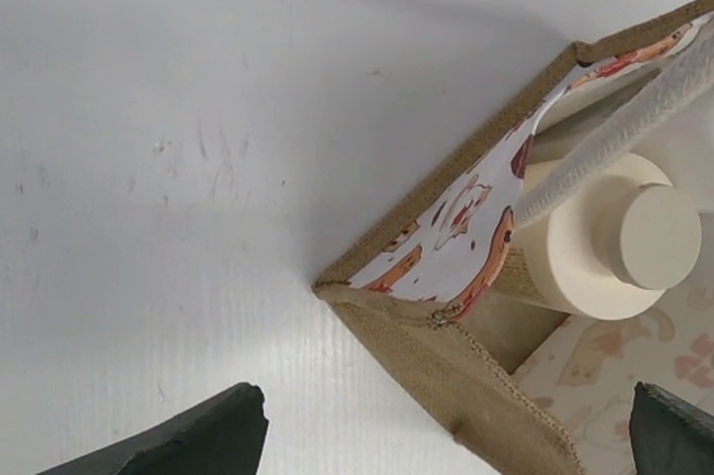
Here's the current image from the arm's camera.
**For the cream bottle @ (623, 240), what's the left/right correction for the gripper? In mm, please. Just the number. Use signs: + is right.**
62

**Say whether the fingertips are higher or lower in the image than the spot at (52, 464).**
higher

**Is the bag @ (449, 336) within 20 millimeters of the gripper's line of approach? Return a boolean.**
false

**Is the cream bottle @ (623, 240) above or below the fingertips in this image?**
above

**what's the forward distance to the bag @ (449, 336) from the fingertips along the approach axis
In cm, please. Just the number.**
4.9

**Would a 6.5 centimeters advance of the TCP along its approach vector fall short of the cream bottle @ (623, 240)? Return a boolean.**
true

